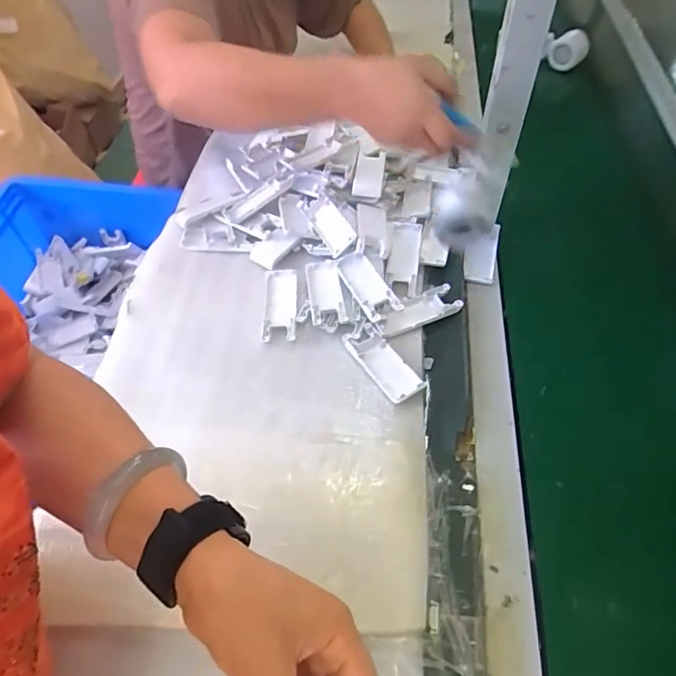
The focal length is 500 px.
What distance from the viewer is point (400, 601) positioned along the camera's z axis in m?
0.404

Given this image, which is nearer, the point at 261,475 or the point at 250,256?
the point at 261,475

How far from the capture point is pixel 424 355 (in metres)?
0.561

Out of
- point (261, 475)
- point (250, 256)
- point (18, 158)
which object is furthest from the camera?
point (18, 158)

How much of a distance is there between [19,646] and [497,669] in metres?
0.326

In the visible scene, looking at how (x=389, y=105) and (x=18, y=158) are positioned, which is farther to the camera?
(x=18, y=158)

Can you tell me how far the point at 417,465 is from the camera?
0.476 metres

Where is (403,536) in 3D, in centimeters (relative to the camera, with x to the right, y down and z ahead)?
(5.7, 17.2, 43.6)

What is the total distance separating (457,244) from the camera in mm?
594

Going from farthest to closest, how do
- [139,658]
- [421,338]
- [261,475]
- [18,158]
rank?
[18,158] → [421,338] → [261,475] → [139,658]

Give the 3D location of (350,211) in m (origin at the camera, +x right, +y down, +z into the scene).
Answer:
(0.017, -0.168, 0.667)

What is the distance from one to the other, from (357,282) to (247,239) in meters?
0.164

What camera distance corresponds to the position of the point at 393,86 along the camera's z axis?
48.8cm

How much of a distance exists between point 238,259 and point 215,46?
24.1 centimetres

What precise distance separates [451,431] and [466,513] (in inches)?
3.34

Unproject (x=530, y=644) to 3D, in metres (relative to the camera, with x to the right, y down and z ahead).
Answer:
(0.151, 0.240, 0.392)

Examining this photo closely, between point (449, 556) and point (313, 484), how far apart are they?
0.134m

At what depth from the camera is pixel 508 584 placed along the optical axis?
419 mm

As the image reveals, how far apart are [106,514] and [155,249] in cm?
44.3

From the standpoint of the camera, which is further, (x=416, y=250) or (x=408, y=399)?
(x=416, y=250)

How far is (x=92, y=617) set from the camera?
39.7 centimetres

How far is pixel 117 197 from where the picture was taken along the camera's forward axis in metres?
0.880

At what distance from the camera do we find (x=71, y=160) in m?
1.611
